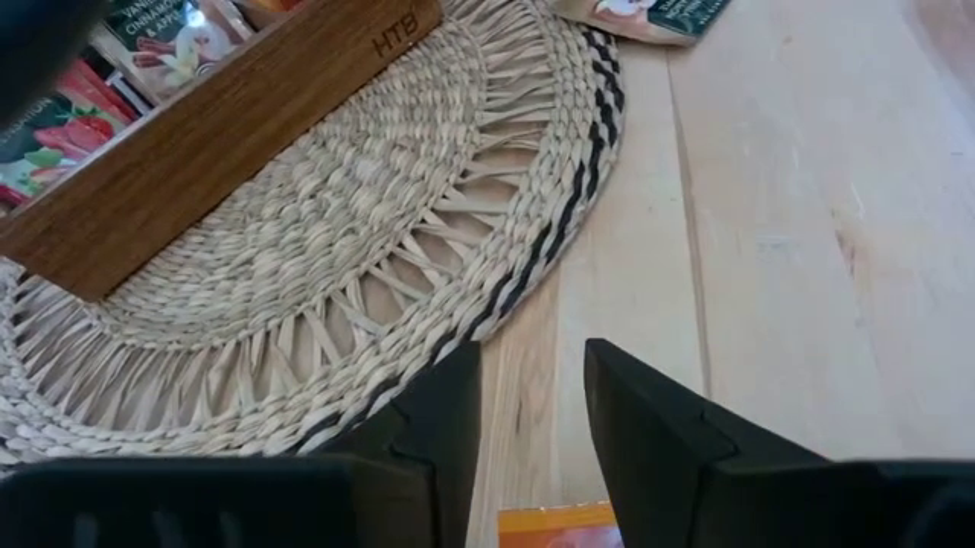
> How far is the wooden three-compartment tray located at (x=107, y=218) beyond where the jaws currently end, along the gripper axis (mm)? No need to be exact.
118
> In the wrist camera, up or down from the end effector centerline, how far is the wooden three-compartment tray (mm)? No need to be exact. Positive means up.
6
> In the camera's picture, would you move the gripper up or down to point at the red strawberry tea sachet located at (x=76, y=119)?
up
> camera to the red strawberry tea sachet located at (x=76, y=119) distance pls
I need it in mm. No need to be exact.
237
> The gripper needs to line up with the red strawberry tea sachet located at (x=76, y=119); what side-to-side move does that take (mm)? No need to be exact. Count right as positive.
-211
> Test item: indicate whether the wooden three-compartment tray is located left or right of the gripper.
left
